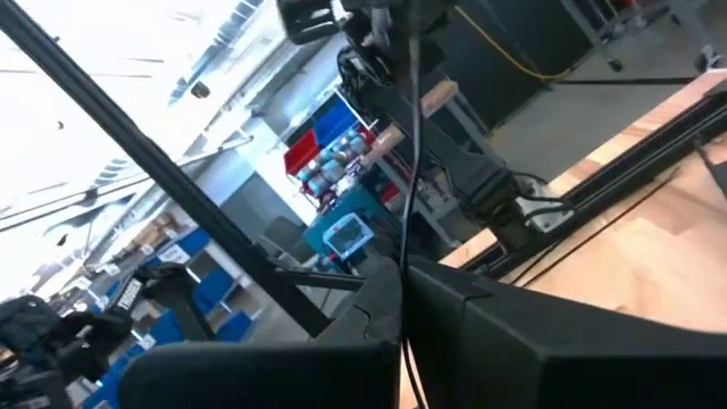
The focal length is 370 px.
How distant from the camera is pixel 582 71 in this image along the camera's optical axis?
3760 millimetres

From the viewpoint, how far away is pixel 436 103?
7.899 feet

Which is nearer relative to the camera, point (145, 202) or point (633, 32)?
point (633, 32)

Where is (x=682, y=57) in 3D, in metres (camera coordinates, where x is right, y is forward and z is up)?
(2.181, 2.505, 1.030)

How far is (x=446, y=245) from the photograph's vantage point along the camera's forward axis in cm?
267.0

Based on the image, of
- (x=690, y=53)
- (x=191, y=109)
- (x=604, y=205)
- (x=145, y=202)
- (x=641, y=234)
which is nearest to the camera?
(x=641, y=234)

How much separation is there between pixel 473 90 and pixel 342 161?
2.265 metres

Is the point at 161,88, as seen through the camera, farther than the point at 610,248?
Yes

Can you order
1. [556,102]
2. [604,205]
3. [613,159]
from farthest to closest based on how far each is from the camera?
[556,102]
[613,159]
[604,205]

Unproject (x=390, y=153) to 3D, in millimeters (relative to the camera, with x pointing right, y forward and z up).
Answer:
(184, 2678, 386)

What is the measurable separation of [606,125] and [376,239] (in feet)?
5.828

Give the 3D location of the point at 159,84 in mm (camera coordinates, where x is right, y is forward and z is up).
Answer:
(-2139, 3799, 1276)

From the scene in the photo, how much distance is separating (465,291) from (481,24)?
4508 millimetres

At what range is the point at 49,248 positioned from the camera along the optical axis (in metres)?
3.715

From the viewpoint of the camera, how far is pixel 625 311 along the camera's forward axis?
1.220 ft

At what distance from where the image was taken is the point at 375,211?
253.8cm

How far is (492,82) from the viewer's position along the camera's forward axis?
13.360ft

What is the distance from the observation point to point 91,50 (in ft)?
9.695

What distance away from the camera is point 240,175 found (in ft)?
14.682

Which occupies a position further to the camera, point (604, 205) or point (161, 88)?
point (161, 88)

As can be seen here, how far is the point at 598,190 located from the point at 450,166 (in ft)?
0.745

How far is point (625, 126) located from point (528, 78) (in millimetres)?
1899

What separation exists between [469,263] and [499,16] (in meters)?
4.081
